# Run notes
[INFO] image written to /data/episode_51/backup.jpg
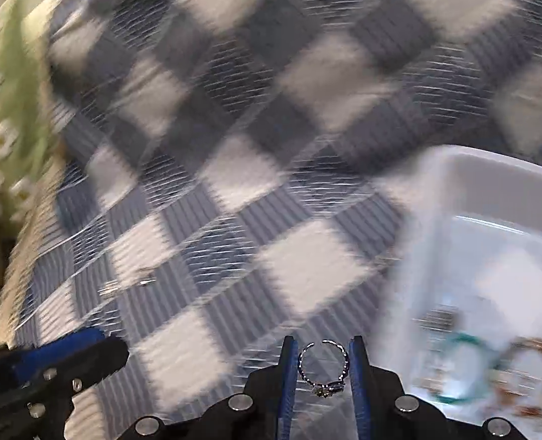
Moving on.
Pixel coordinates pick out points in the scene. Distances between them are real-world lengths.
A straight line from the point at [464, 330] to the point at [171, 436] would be 24 centimeters long.
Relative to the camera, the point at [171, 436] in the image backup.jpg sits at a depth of 6 centimeters.
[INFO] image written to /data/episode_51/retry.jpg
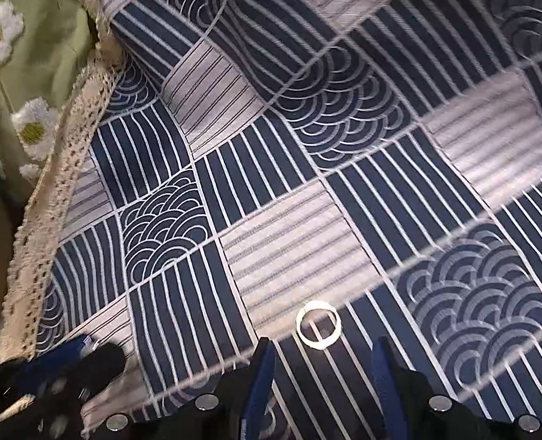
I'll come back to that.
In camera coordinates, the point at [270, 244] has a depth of 18 centimeters.
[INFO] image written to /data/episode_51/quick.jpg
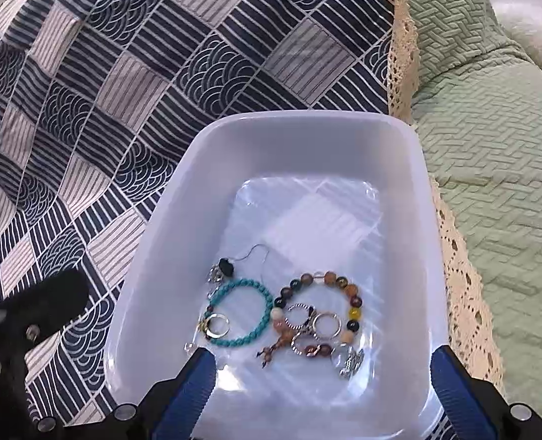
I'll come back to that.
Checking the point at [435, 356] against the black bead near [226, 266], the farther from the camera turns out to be the black bead near [226, 266].
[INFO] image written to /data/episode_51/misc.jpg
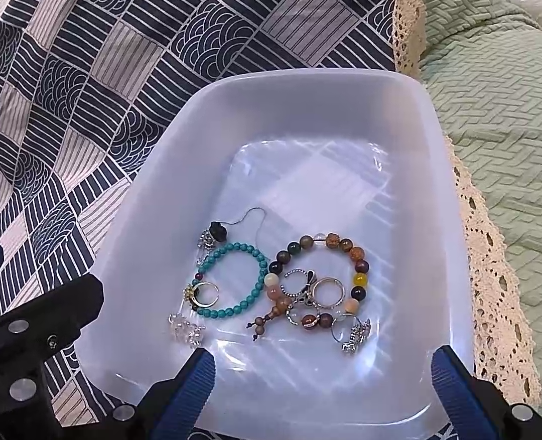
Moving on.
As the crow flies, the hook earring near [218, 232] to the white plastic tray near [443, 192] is 16 centimeters.
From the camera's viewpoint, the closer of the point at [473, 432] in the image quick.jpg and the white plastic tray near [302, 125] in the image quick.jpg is the point at [473, 432] in the image quick.jpg.
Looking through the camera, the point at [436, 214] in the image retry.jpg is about 15 centimeters away.
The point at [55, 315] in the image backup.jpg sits 33 centimeters from the camera.
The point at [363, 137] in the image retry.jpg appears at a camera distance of 19 centimeters.
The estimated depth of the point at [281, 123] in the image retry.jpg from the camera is 21 centimeters.
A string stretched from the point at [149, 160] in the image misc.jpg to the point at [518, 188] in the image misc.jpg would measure 27 centimeters.
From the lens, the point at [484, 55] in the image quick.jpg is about 27 centimeters away.
